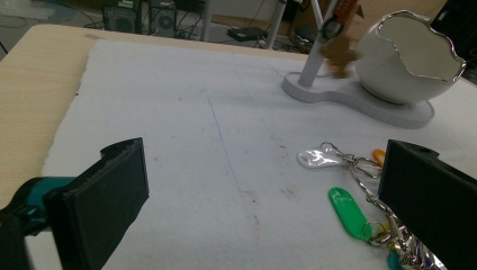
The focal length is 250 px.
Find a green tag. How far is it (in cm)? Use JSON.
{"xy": [354, 222], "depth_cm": 19.3}
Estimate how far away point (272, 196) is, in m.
0.200
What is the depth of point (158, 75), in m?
0.295
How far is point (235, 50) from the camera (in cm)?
45.9
